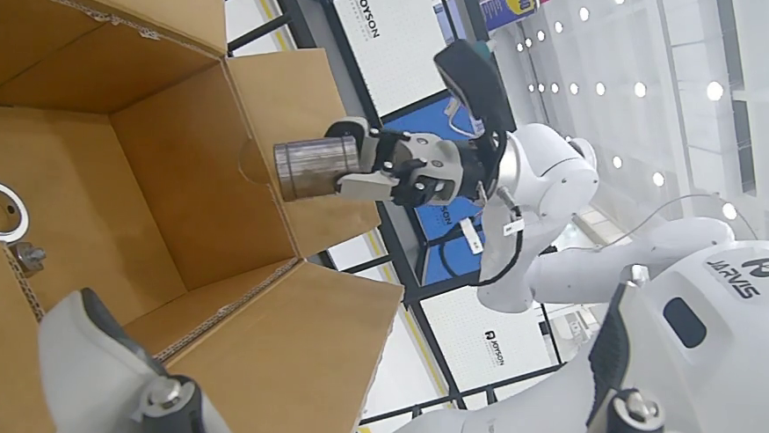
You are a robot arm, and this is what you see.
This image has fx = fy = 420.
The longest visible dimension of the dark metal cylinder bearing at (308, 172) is 2.7 inches.
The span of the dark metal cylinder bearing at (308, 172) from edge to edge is 1.9 inches.
